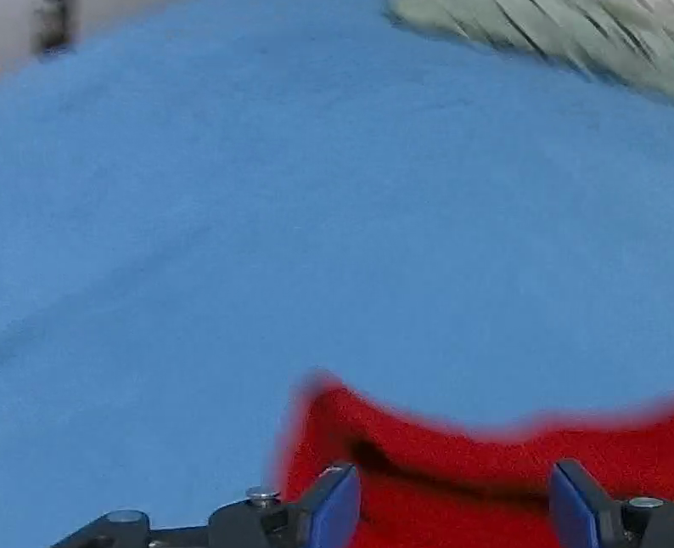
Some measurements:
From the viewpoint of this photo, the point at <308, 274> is 35.9 cm away.
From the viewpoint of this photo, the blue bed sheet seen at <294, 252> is 37.6 cm away.
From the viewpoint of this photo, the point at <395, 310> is 34.4 cm away.
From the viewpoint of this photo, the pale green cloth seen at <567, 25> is 92.3 cm away.
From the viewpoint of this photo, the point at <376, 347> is 31.6 cm away.
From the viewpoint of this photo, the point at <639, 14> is 95.8 cm away.
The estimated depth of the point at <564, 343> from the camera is 34.1 cm.
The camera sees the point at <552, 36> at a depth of 92.3 cm.
